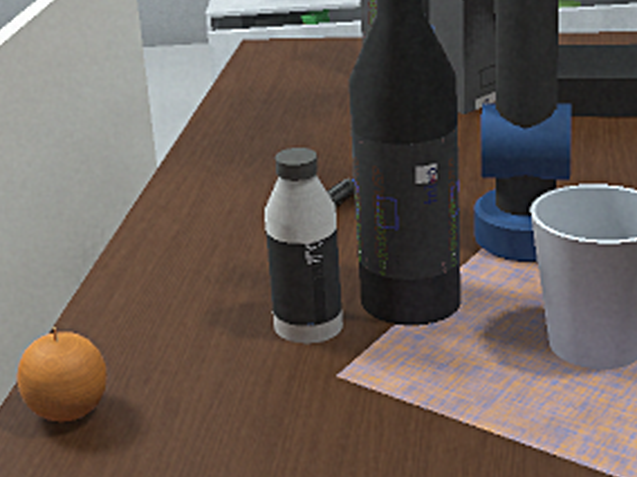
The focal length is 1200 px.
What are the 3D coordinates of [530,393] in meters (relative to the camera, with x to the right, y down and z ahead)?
(0.139, 0.103, 0.865)

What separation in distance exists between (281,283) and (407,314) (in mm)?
100

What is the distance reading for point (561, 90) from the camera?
4.181 ft

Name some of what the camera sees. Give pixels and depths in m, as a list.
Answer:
- cup [599,274]: 0.842 m
- box [613,79]: 1.261 m
- bottle [404,146]: 0.875 m

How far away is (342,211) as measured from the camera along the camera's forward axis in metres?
1.120

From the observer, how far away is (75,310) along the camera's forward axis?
98.2 cm

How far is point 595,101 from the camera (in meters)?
1.275

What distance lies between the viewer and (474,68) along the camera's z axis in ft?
4.247

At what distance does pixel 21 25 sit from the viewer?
1220mm

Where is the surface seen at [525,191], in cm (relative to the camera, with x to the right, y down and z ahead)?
(16.2, -3.9, 100.8)

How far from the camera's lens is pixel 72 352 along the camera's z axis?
2.699 feet

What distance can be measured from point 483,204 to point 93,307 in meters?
0.336

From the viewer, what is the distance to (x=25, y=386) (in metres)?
0.820
